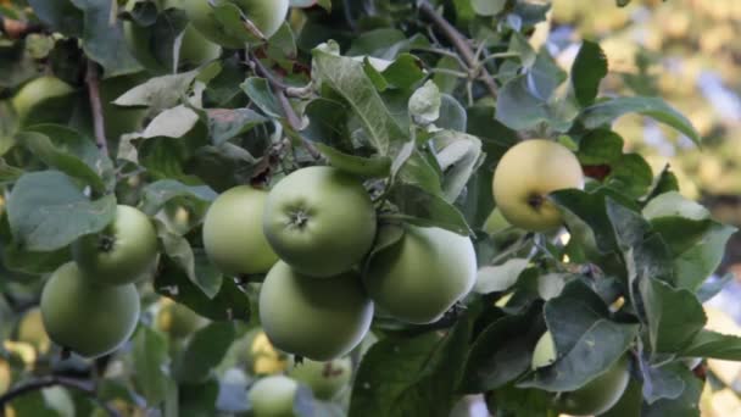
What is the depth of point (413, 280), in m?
1.76
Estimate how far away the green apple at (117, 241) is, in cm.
183.4
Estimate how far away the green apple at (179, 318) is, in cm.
243.8
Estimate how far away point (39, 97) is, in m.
2.02
